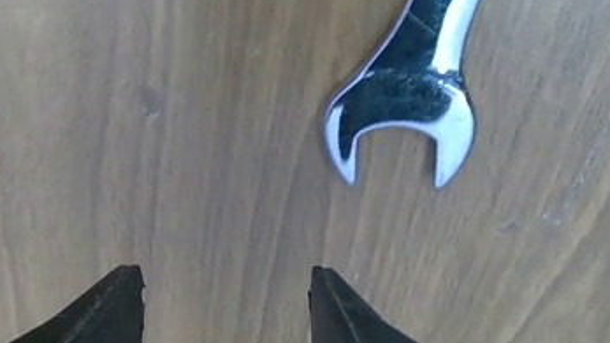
What's the depth of the silver wrench seen at (410, 88) in this frame? Tell me briefly. Answer: About 15.5 cm.
Which way should the end effector shift to line up with the silver wrench seen at (410, 88), left or right? Tell me briefly. Answer: Right, that's it.
